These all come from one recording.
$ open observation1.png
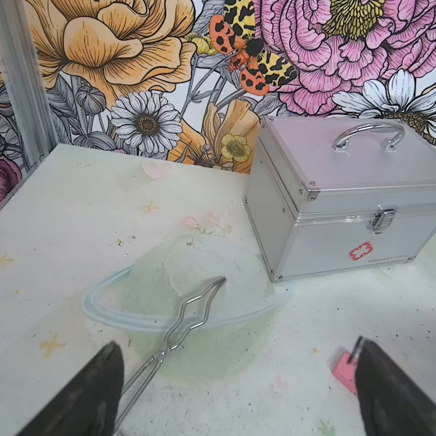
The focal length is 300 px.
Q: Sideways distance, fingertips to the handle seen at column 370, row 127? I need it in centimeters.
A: right 17.4 cm
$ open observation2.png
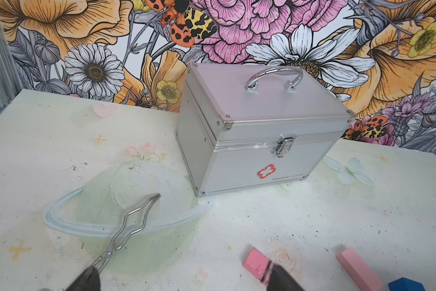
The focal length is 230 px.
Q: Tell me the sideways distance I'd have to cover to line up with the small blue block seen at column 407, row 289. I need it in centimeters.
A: right 32.7 cm
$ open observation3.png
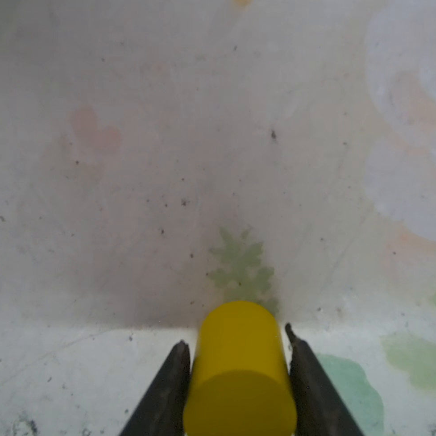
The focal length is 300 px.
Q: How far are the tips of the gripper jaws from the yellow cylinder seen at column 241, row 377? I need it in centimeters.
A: 1.9 cm
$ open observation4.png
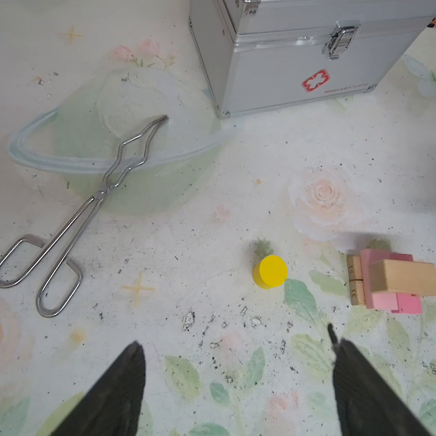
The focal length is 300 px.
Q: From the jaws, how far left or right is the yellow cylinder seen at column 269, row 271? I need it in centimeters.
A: right 3.2 cm
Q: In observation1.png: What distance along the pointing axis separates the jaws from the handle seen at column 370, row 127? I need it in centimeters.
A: 32.4 cm
